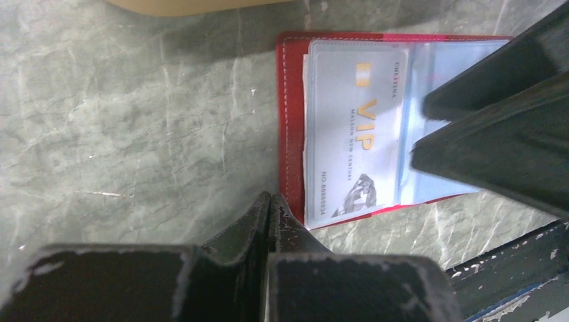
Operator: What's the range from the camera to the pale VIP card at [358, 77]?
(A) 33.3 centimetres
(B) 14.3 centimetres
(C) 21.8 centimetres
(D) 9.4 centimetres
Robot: (B)
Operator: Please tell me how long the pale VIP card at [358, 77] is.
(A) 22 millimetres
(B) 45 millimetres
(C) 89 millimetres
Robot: (C)
